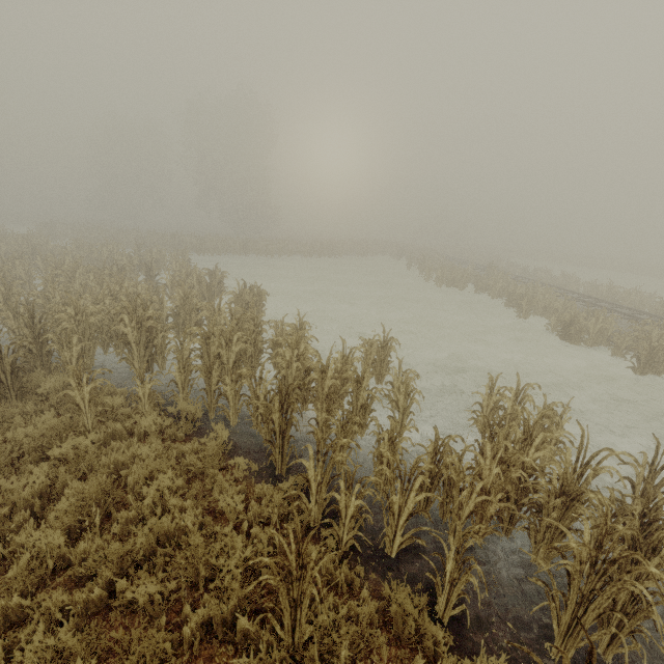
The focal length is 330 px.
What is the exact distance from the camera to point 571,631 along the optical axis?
3574 mm

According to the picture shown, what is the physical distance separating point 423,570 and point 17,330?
451 inches

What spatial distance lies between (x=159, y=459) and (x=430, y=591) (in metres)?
4.64

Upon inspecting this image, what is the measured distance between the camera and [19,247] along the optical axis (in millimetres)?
19625

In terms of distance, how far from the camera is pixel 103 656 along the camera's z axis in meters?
3.37

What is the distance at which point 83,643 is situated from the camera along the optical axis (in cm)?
317

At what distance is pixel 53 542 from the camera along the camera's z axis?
152 inches

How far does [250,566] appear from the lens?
432 centimetres

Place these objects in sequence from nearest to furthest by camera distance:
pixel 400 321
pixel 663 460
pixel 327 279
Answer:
pixel 663 460 → pixel 400 321 → pixel 327 279

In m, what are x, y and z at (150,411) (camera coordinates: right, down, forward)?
(-3.62, 1.59, 6.64)

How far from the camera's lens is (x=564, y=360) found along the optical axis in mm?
13273

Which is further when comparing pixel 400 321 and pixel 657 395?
pixel 400 321

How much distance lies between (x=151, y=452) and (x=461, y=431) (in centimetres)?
646

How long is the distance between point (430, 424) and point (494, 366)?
5.44 meters

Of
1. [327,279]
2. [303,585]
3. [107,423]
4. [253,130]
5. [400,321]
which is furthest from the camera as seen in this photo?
[253,130]

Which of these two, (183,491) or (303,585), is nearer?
(303,585)

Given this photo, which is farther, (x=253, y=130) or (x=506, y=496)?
(x=253, y=130)

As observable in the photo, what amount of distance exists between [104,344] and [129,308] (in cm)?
257

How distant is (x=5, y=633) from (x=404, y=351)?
1139cm

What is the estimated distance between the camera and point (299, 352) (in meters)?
7.75

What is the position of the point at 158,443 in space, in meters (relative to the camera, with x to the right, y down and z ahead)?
(-3.03, 1.95, 5.79)
